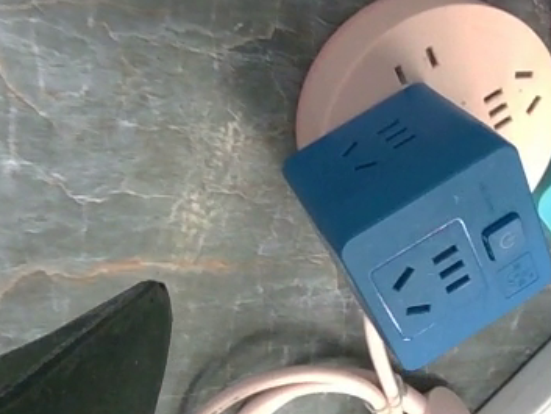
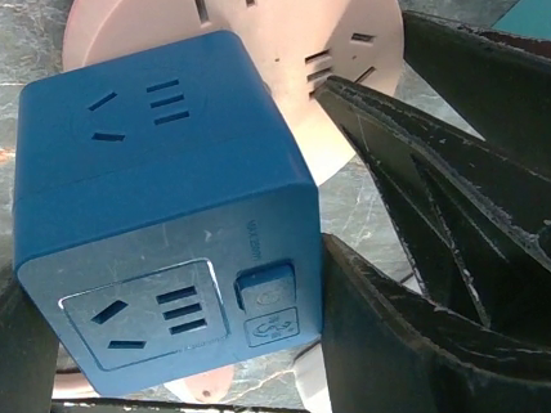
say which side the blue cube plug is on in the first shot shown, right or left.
right
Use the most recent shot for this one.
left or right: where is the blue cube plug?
left
